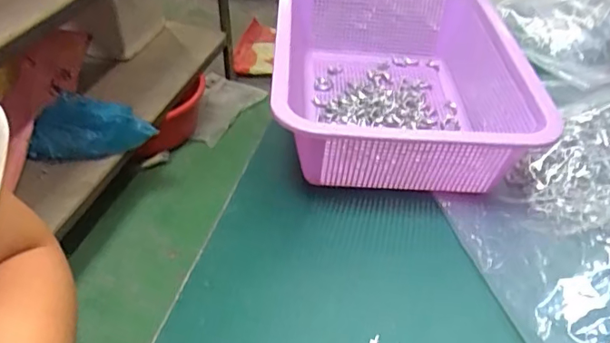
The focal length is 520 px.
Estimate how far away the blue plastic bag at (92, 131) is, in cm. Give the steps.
Endpoints: (32, 130), (157, 130)
Actual size ≈ 30.3 cm
Size in the image = 157 − 32 = 125 px
Distance = focal length × actual size ÷ size in the image = 520 × 30.3 ÷ 125 = 126.0 cm
